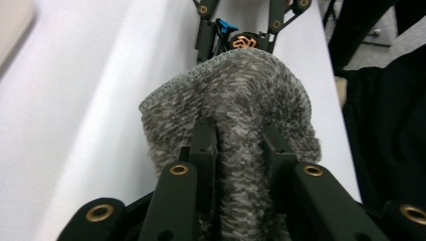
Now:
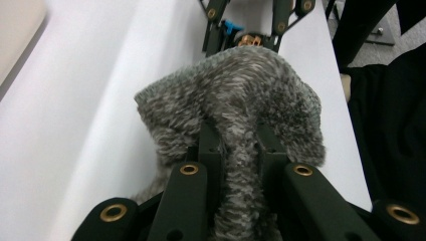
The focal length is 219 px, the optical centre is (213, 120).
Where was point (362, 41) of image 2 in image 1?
[358, 43]
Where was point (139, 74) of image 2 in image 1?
[130, 77]
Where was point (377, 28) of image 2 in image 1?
[373, 30]
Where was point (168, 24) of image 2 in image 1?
[161, 25]
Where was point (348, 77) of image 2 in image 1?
[343, 80]
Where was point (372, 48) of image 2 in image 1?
[368, 49]
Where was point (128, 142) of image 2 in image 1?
[117, 146]
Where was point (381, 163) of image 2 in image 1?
[374, 168]
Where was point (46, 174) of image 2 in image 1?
[32, 180]
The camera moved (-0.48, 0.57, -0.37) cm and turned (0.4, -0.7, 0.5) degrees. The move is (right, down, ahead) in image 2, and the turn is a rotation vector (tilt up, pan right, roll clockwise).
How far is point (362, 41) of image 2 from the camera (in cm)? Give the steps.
In image 1: (358, 43)
Lens distortion: small
Without the rotation = (358, 43) rotated by (-0.4, 0.7, -0.5) degrees = (361, 43)
Disparity in y = 43 - 41 = 2 px, too small to triangulate
Estimated depth: about 41.9 cm
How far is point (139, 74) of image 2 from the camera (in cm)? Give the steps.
In image 1: (130, 77)
Lens distortion: small
Without the rotation = (130, 77) rotated by (-0.4, 0.7, -0.5) degrees = (133, 79)
Disparity in x = 133 - 139 = -6 px, too small to triangulate
Estimated depth: about 21.3 cm
